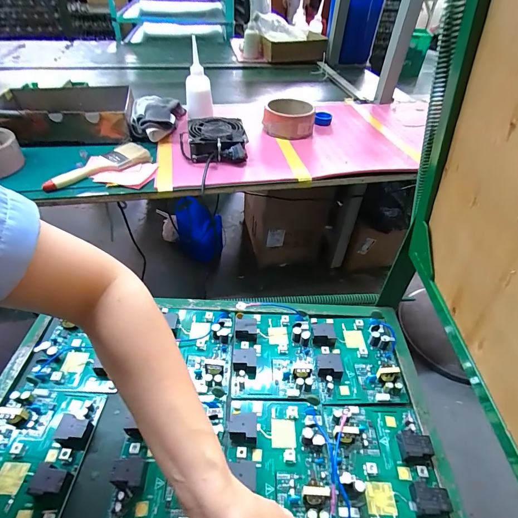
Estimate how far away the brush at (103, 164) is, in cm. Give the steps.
Opposite edges: (41, 185), (149, 153)
Physical span parallel to the image plane ≈ 21.8 cm
Span in pixels = sqrt((149 - 41)^2 + (185 - 153)^2) = 113 px
Focal length ≈ 320 px
Depth = focal length * physical span / span in pixels = 320 * 21.8 / 113 = 61.7 cm
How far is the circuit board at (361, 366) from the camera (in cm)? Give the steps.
Opposite edges: (315, 365), (401, 365)
Physical span parallel to the image plane ≈ 12.2 cm
Span in pixels = 401 - 315 = 86 px
Depth = focal length * physical span / span in pixels = 320 * 12.2 / 86 = 45.4 cm
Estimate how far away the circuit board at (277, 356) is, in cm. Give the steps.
Opposite edges: (271, 317), (271, 398)
Physical span parallel to the image plane ≈ 11.5 cm
Span in pixels = 398 - 317 = 81 px
Depth = focal length * physical span / span in pixels = 320 * 11.5 / 81 = 45.4 cm
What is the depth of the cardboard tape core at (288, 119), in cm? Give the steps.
Opposite edges: (262, 119), (314, 119)
Physical span parallel to the image plane ≈ 12.9 cm
Span in pixels = 314 - 262 = 52 px
Depth = focal length * physical span / span in pixels = 320 * 12.9 / 52 = 79.4 cm
